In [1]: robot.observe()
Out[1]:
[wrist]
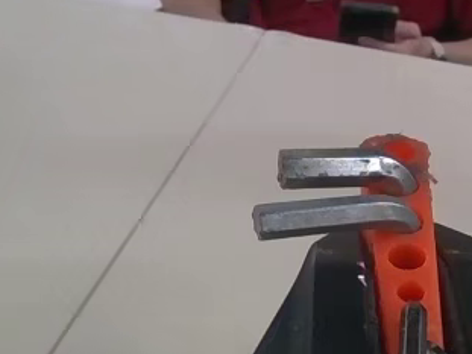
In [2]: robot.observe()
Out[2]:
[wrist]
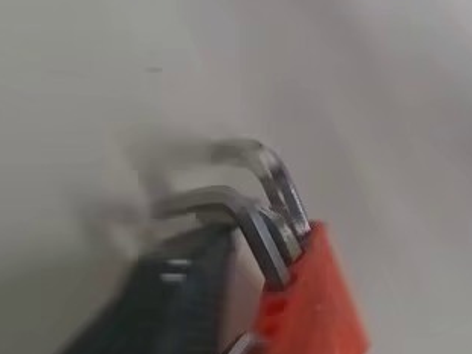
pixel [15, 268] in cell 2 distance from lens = 94 millimetres.
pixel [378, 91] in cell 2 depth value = 183 millimetres.
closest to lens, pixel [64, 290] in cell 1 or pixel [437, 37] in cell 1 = Pixel [64, 290] in cell 1.
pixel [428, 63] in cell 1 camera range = 668 millimetres.
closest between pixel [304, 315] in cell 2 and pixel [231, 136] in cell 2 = Pixel [304, 315] in cell 2.
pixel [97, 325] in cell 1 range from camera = 298 millimetres.
